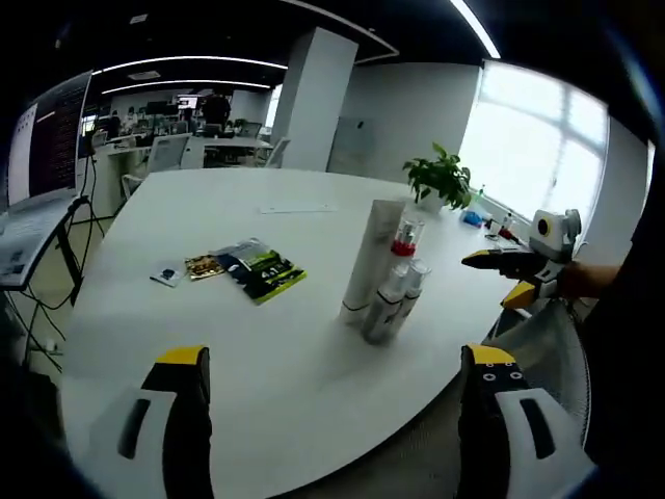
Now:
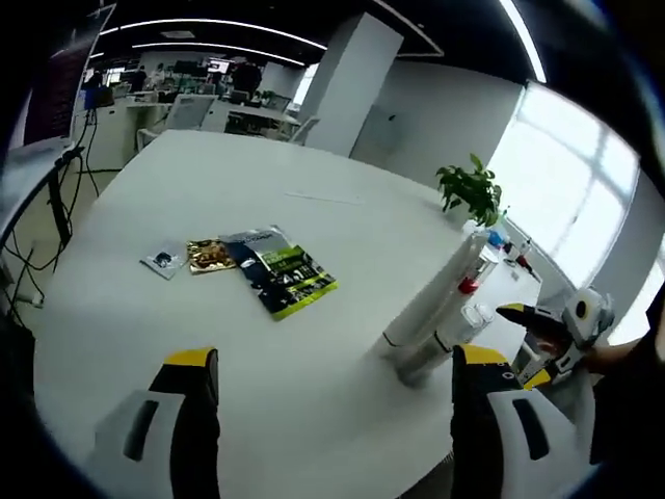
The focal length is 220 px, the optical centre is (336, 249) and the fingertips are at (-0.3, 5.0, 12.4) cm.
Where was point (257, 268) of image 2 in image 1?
[241, 270]
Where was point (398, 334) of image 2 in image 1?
[352, 299]
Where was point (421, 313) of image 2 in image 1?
[362, 276]
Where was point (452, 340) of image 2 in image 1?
[392, 293]
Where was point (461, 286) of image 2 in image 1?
[394, 249]
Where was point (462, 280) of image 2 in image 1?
[392, 243]
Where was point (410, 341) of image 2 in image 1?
[363, 303]
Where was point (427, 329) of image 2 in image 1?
[373, 290]
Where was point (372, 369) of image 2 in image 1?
[340, 334]
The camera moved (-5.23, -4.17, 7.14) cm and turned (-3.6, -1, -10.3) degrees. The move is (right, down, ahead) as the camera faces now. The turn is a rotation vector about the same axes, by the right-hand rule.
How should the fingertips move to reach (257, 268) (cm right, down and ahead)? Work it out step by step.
In image 1: (241, 270)
Lens distortion: small
With the camera's turn undone = (241, 270) rotated by (3.6, 1, 10.3) degrees = (245, 239)
Disparity in y = 239 - 268 = -29 px
Pixels from centre = 239 - 249 = -10 px
Depth = (focal length × move down - pixels from centre × move ahead) / disparity = (220 × (-4.17) - (-10) × 7.14) / (-29) = (-917.4 - (-71.4)) / (-29) = -846 / (-29) = 29.2 cm
Right of the camera ≈ -11.0 cm
Down from the camera ≈ 2.7 cm
From the fingertips = (right, down, depth) - fingertips = (-11.0, 2.7, 29.2) - (-0.3, 5.0, 12.4) = (-10.7, -2.3, 16.8) cm
Between the fingers? no
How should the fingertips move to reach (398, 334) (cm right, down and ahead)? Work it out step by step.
In image 1: (352, 299)
Lens distortion: too large to triangulate
Depth by eye ≈ 22.3 cm
Right of the camera ≈ 6.8 cm
Down from the camera ≈ 9.3 cm
From the fingertips = (right, down, depth) - fingertips = (6.8, 9.3, 22.3) - (-0.3, 5.0, 12.4) = (7.1, 4.3, 9.9) cm
Between the fingers? no
